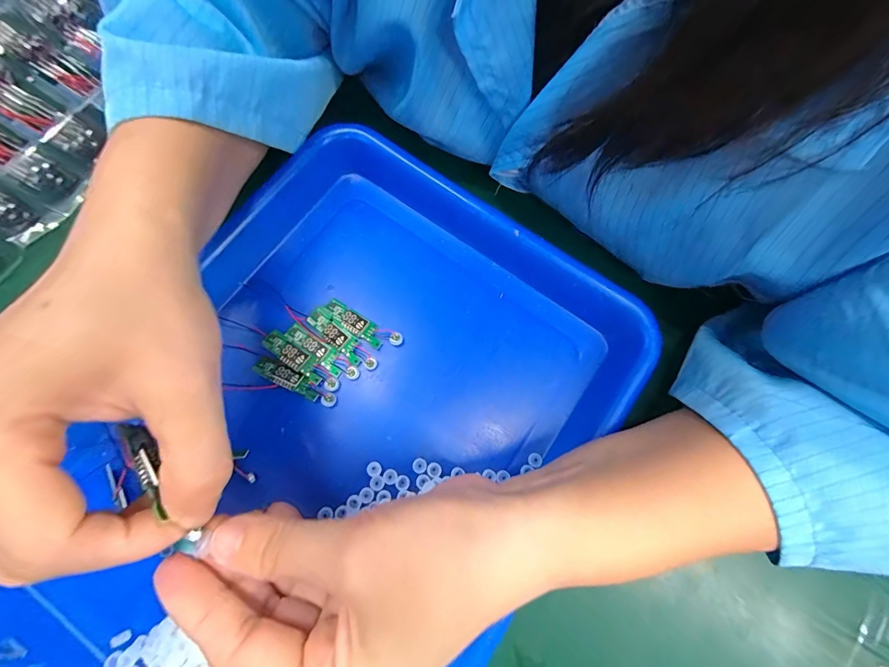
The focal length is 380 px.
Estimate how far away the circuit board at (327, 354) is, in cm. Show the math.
Endpoints: (289, 328), (356, 378)
Actual size ≈ 5.0 cm
Size in the image = √((356 - 289)² + (378 - 328)²) = 84 px
Depth = focal length · actual size / size in the image = 380 · 5.0 / 84 = 22.6 cm
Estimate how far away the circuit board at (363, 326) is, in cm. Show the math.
Endpoints: (324, 306), (399, 345)
Actual size ≈ 5.2 cm
Size in the image = √((399 - 324)² + (345 - 306)²) = 85 px
Depth = focal length · actual size / size in the image = 380 · 5.2 / 85 = 23.2 cm
